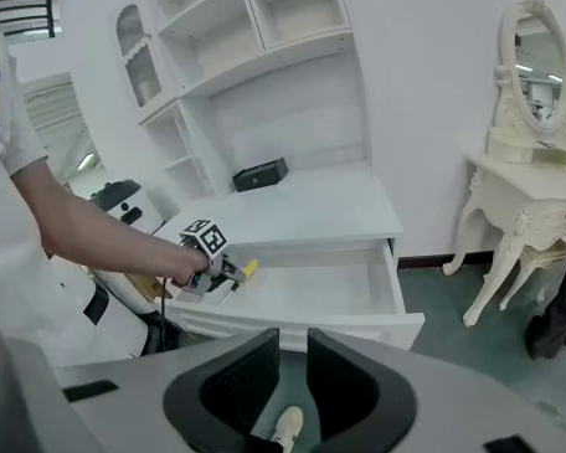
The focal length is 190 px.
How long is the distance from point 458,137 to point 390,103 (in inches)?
14.38

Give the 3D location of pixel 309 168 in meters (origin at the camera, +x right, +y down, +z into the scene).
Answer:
(0.131, -0.294, 0.923)

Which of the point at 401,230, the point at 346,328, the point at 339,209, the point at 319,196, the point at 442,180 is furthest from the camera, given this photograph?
the point at 442,180

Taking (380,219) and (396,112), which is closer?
(380,219)

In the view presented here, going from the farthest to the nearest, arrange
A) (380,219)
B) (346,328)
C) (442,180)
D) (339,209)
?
(442,180)
(339,209)
(380,219)
(346,328)

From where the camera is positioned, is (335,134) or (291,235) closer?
(291,235)

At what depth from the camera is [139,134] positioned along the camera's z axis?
3.661 ft

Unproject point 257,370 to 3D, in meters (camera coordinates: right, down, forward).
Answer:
(-0.014, 0.074, 0.082)

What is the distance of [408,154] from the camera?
744 mm

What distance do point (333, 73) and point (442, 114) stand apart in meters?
0.509

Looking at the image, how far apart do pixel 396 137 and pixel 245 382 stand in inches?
37.80

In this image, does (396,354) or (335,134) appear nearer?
(396,354)

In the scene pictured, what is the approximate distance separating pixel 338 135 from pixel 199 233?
746mm

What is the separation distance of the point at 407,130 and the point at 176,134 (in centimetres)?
118.6

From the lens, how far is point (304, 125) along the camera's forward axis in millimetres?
830

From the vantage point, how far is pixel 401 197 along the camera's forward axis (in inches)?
33.97

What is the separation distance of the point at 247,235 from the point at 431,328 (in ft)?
3.452

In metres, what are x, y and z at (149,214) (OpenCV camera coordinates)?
(-0.933, -0.098, 1.183)

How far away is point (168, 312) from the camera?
1.425ft

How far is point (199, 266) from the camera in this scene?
37.8 centimetres

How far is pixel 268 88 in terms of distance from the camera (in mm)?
777

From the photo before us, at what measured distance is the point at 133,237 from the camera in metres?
0.276

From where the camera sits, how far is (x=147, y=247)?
293mm
